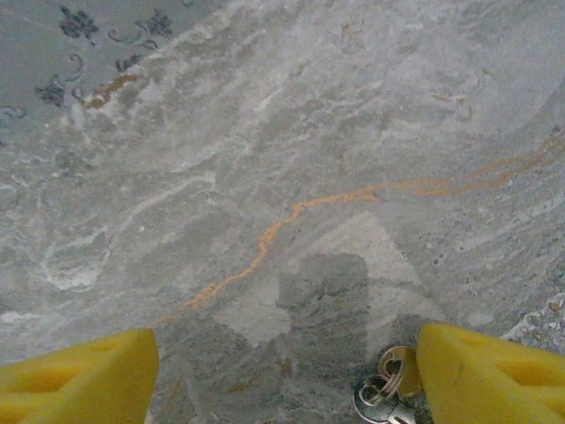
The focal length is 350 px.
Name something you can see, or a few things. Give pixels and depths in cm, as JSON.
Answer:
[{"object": "key", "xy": [381, 408], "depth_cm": 10.1}]

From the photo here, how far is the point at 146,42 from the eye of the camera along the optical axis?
0.459 feet

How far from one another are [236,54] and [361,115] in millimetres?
54

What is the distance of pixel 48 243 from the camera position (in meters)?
0.123

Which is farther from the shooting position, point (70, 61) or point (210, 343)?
point (70, 61)

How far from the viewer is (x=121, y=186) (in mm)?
125

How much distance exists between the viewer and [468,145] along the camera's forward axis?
115 mm

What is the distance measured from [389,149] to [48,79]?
13.4 cm

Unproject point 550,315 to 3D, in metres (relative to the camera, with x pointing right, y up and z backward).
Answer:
(0.080, -0.031, -0.102)

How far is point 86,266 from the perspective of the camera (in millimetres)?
120

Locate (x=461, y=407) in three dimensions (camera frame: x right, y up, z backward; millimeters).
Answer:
(38, -42, -73)

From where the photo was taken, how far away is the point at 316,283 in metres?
0.111

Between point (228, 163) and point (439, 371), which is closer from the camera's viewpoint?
point (439, 371)

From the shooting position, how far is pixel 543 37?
0.397 feet

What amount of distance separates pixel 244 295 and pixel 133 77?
0.313 ft

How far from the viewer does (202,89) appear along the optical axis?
130 millimetres
